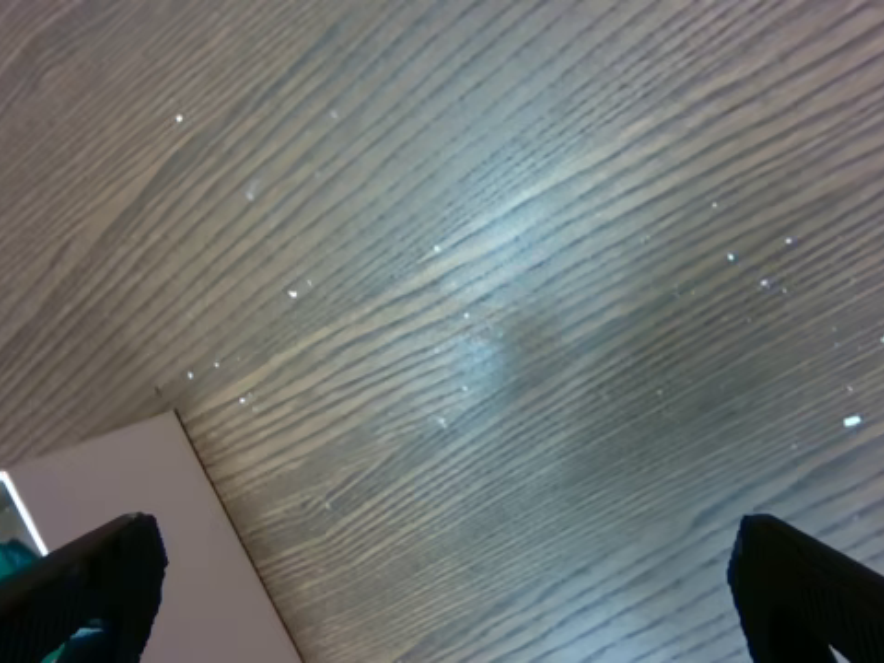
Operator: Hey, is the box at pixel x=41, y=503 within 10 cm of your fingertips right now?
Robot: no
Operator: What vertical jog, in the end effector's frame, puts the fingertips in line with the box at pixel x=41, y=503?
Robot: 8.8 cm down
